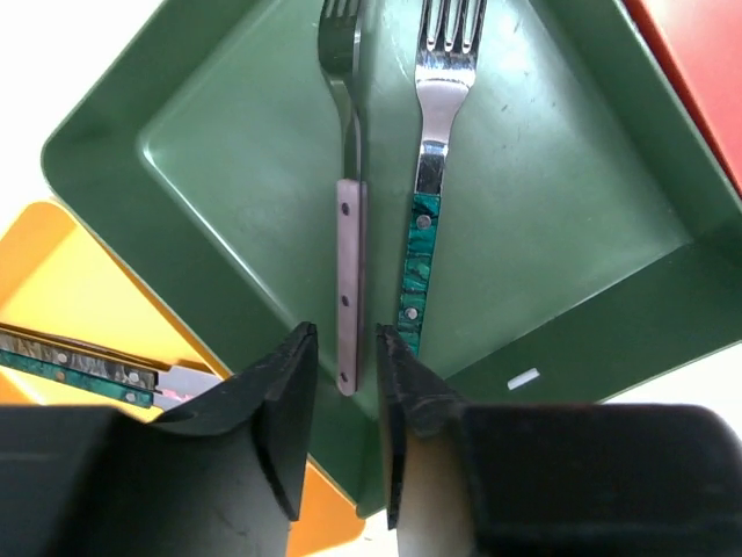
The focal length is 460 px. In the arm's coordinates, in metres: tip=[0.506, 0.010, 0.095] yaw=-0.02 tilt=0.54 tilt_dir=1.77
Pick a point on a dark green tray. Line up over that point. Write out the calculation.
Dark green tray: pixel (588, 266)
Where the gripper would land: (373, 261)
Error right in the picture ≈ 0.100 m
Error up in the picture ≈ 0.002 m
Picture right, in the arm's axes = (cos(yaw), sin(yaw)) = (cos(-0.02), sin(-0.02)) = (1.000, -0.020)
Picture up, in the arm's axes = (-sin(yaw), cos(yaw)) = (0.020, 1.000)
Move = error right × picture right + error up × picture up = 0.100 × (1.000, -0.020) + 0.002 × (0.020, 1.000) = (0.100, 0.000) m
Goal = tip + move = (0.506, 0.010) + (0.100, 0.000) = (0.606, 0.010) m
Length of the move = √(0.100² + 0.000²) = 0.100 m
Lined up before moving (within 0.02 m)? 0.100 ≥ 0.02, so no
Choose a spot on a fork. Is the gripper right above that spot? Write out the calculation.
Fork: pixel (446, 55)
Where the gripper would land: (373, 261)
Error right in the picture ≈ 0.029 m
Error up in the picture ≈ 0.090 m
Picture right, in the arm's axes = (cos(yaw), sin(yaw)) = (cos(-0.02), sin(-0.02)) = (1.000, -0.020)
Picture up, in the arm's axes = (-sin(yaw), cos(yaw)) = (0.020, 1.000)
Move = error right × picture right + error up × picture up = 0.029 × (1.000, -0.020) + 0.090 × (0.020, 1.000) = (0.031, 0.089) m
Goal = tip + move = (0.506, 0.010) + (0.031, 0.089) = (0.537, 0.099) m
Length of the move = √(0.031² + 0.089²) = 0.094 m
Lined up (within 0.02 m)? 0.094 ≥ 0.02, so no
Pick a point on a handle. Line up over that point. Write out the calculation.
Handle: pixel (351, 192)
Where the gripper would land: (373, 261)
Error right in the picture ≈ -0.008 m
Error up in the picture ≈ 0.036 m
Picture right, in the arm's axes = (cos(yaw), sin(yaw)) = (cos(-0.02), sin(-0.02)) = (1.000, -0.020)
Picture up, in the arm's axes = (-sin(yaw), cos(yaw)) = (0.020, 1.000)
Move = error right × picture right + error up × picture up = -0.008 × (1.000, -0.020) + 0.036 × (0.020, 1.000) = (-0.007, 0.036) m
Goal = tip + move = (0.506, 0.010) + (-0.007, 0.036) = (0.499, 0.046) m
Length of the move = √((-0.007)² + 0.036²) = 0.037 m
Lined up before moving (within 0.02 m)? 0.037 ≥ 0.02, so no
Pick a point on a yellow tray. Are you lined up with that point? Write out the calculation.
Yellow tray: pixel (65, 287)
Where the gripper would land: (373, 261)
Error right in the picture ≈ -0.177 m
Error up in the picture ≈ -0.025 m
Picture right, in the arm's axes = (cos(yaw), sin(yaw)) = (cos(-0.02), sin(-0.02)) = (1.000, -0.020)
Picture up, in the arm's axes = (-sin(yaw), cos(yaw)) = (0.020, 1.000)
Move = error right × picture right + error up × picture up = -0.177 × (1.000, -0.020) + (-0.025) × (0.020, 1.000) = (-0.177, -0.021) m
Goal = tip + move = (0.506, 0.010) + (-0.177, -0.021) = (0.329, -0.011) m
Length of the move = √((-0.177)² + (-0.021)²) = 0.178 m
Lined up (within 0.02 m)? 0.178 ≥ 0.02, so no
